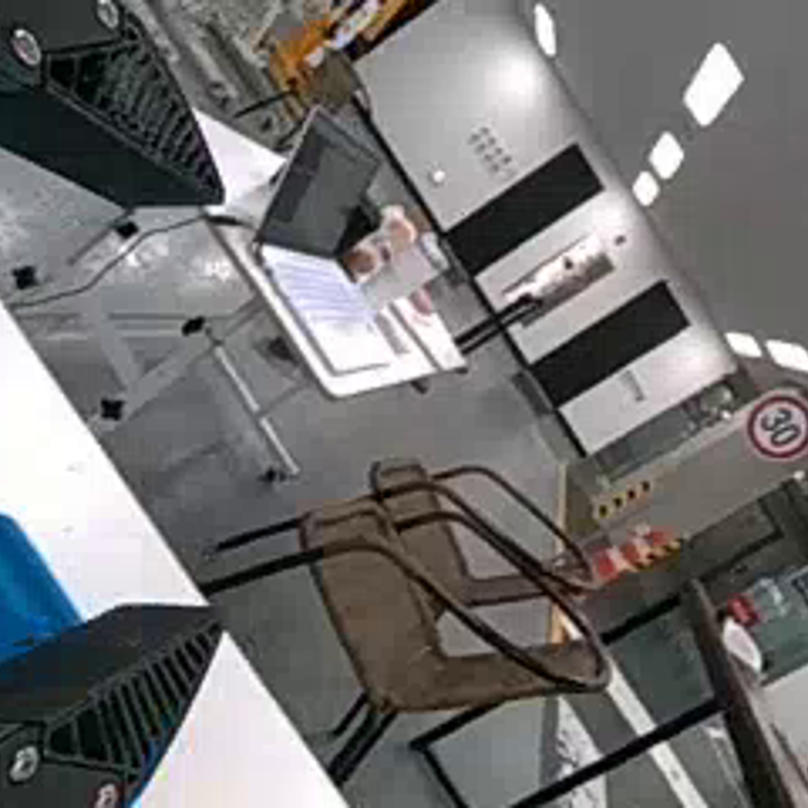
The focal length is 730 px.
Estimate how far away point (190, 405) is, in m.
2.15
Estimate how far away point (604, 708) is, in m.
4.33
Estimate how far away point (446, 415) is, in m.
5.11
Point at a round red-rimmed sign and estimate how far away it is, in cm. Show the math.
Location: (782, 425)
Endpoints: (784, 395), (784, 459)
Span in the image = 459 - 395 = 64 px
Actual span: about 41.6 cm
Distance = focal length * actual span / span in the image = 730 * 41.6 / 64 = 474.5 cm
